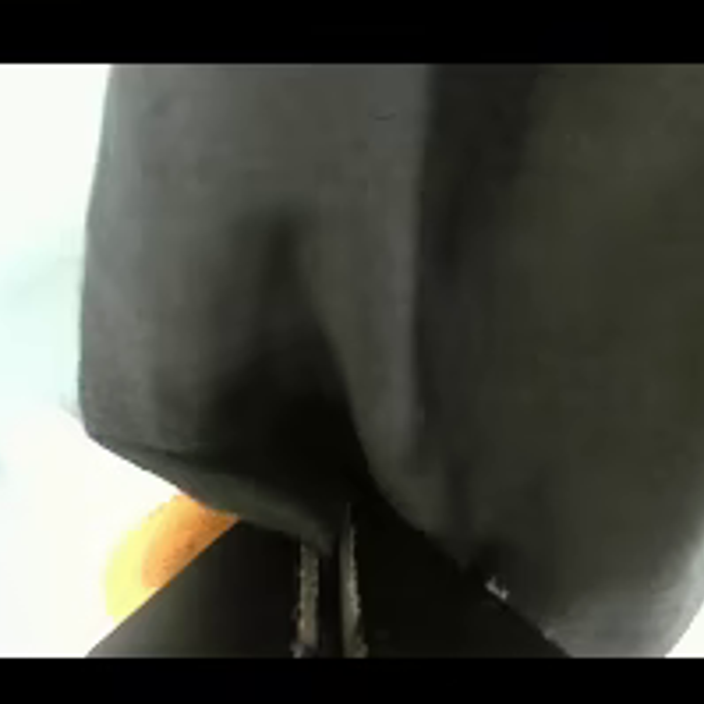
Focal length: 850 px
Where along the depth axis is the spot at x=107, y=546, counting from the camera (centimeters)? 16.5 cm.
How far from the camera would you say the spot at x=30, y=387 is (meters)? I'd say 0.136 m.
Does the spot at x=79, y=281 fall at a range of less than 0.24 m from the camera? yes
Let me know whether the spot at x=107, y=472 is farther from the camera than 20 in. no
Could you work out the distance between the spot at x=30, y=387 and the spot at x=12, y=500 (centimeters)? My estimate is 2.3 cm.
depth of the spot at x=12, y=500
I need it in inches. About 5.7 in from the camera.
